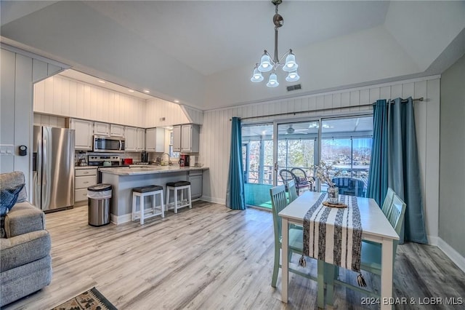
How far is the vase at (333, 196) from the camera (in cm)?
198.3
